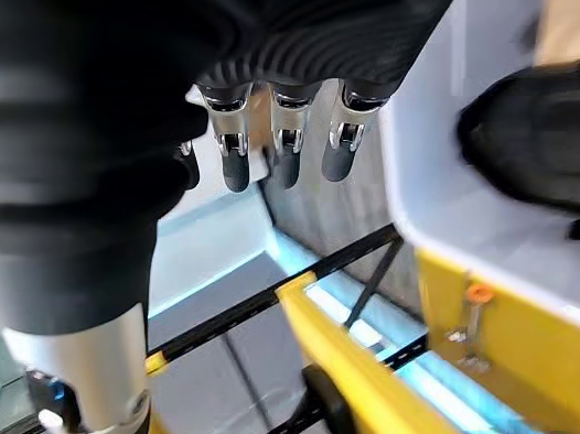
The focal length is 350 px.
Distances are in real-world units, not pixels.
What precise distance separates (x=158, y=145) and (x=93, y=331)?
37 millimetres

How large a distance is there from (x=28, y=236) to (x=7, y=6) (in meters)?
0.029

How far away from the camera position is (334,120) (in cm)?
15.3

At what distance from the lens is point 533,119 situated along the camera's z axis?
0.332 meters

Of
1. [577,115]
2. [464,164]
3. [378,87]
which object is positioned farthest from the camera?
[464,164]

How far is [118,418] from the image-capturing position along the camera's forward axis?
7.7cm

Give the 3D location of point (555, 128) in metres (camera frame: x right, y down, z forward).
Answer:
(0.225, -0.075, 0.317)

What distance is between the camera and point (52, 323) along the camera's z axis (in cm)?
5.9

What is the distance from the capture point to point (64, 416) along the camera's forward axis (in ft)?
0.230

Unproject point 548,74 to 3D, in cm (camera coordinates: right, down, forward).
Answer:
(21.3, -11.7, 31.0)

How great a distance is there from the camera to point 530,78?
0.324 metres

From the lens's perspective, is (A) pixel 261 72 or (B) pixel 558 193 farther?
(B) pixel 558 193

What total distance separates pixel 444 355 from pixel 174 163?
1108 millimetres

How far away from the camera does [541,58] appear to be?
0.314m

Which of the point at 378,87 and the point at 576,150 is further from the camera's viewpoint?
the point at 576,150

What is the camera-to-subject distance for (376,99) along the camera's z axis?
0.124 metres

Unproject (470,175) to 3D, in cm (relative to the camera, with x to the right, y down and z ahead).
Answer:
(20.3, -4.6, 41.4)

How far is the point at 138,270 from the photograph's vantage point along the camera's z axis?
6.4 cm

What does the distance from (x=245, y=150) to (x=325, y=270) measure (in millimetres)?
712

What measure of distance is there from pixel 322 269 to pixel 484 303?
35.4 centimetres

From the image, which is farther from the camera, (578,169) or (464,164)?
(464,164)

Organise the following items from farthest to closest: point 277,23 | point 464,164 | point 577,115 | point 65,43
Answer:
point 464,164 > point 577,115 > point 277,23 > point 65,43
